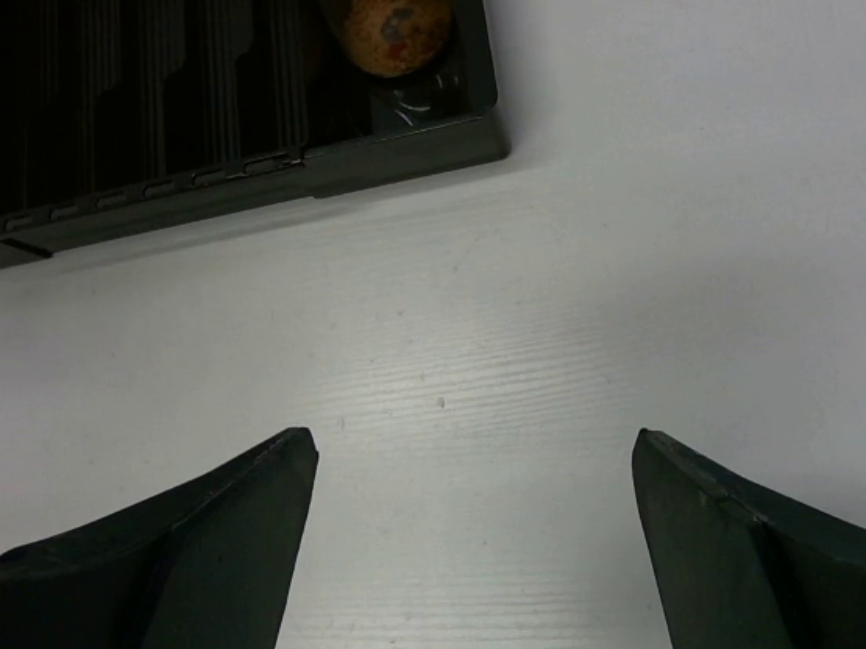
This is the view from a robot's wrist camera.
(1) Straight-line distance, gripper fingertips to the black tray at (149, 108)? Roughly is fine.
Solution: About 0.32m
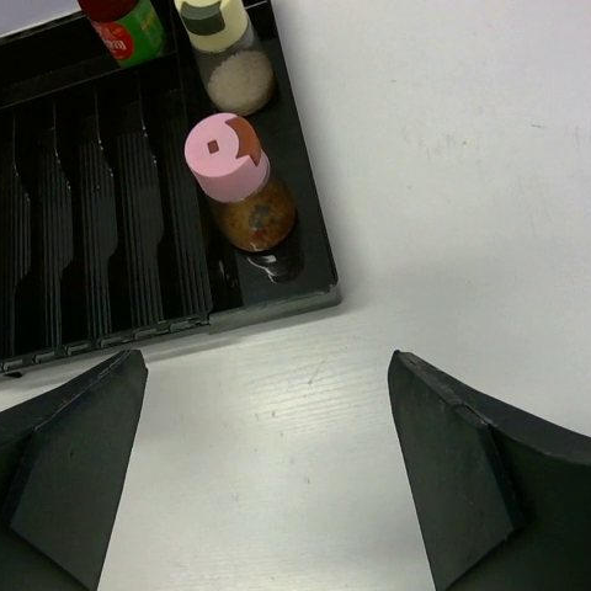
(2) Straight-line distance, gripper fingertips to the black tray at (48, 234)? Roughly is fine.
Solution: About 0.36m
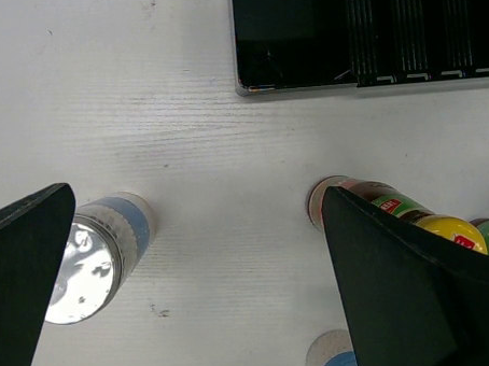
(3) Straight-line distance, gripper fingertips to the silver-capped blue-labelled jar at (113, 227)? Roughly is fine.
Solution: About 0.12m
